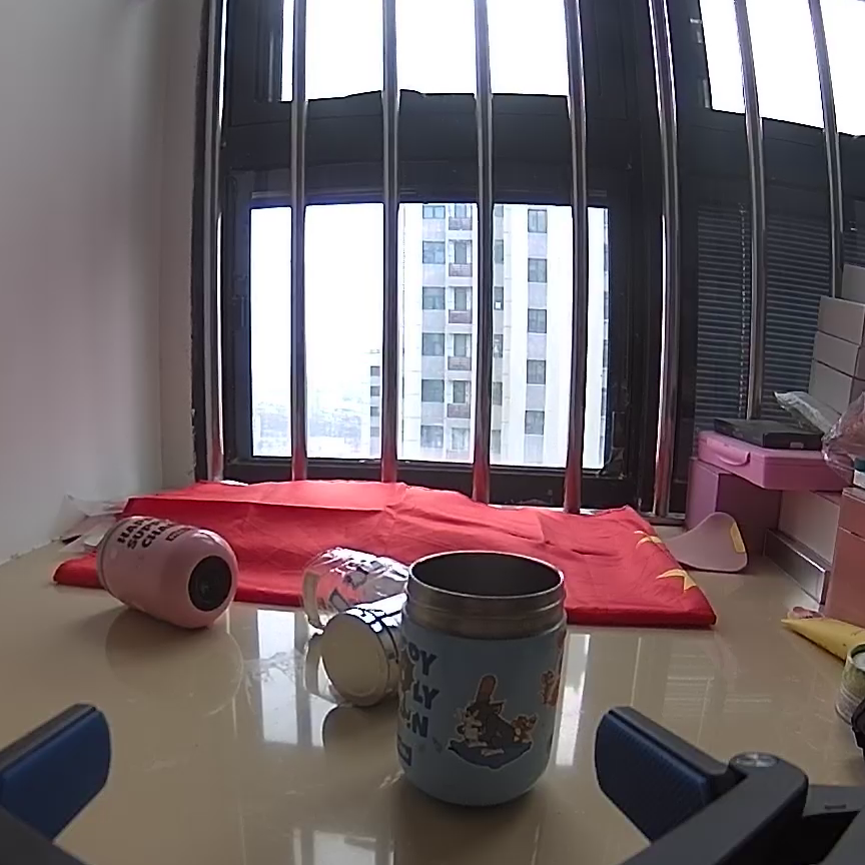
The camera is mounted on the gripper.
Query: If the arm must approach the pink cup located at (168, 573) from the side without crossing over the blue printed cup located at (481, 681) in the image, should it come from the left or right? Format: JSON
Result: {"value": "left"}
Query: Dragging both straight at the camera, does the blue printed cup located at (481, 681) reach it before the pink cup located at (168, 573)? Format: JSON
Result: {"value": "yes"}
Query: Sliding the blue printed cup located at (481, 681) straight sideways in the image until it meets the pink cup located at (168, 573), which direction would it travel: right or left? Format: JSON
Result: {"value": "left"}
